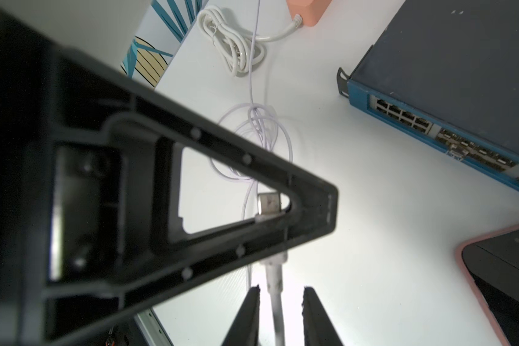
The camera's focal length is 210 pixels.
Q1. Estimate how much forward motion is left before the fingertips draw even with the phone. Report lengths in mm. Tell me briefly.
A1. Something like 60mm.

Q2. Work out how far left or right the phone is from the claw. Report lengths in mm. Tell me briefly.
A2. Just about 192mm to the right.

